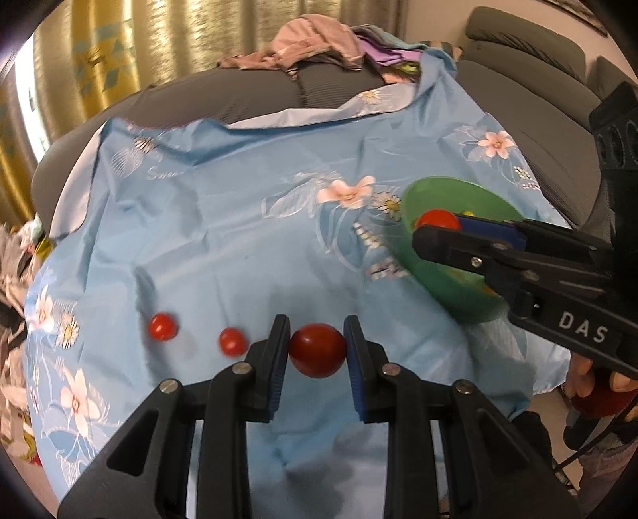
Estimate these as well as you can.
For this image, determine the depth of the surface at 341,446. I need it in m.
0.145 metres.

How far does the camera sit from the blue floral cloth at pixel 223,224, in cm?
30.1 centimetres.

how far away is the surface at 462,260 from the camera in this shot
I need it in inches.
3.7 inches.

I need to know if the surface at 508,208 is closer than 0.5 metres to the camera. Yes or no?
Yes.

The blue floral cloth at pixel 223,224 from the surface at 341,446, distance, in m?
0.282 metres.

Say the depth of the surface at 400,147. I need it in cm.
52.0 centimetres.

